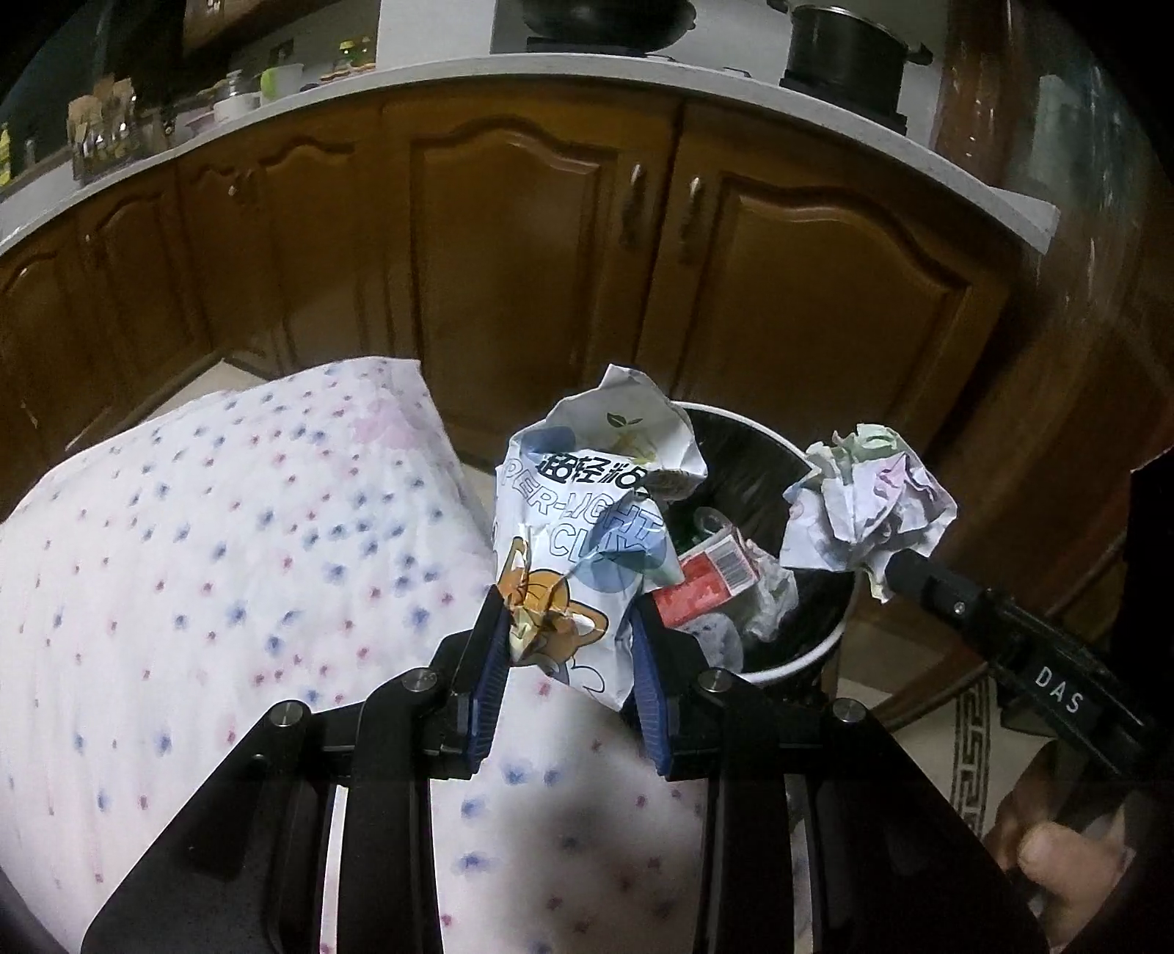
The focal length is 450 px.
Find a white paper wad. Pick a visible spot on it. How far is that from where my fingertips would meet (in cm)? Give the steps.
Where the fingertips would meet: pixel (564, 600), depth ≈ 13.1 cm
White paper wad: pixel (580, 538), depth ≈ 10.2 cm
Ahead = object depth - fingertip depth = 10.2 - 13.1 = -2.9 cm
Right of the fingertips ≈ 0.4 cm
Down from the fingertips ≈ -2.2 cm
Total distance = sqrt(ahead^2 + right^2 + down^2) = sqrt((-2.9)^2 + 0.4^2 + (-2.2)^2) = 3.7 cm
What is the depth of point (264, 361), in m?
1.053
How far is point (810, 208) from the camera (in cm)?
39.2
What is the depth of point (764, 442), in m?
0.305
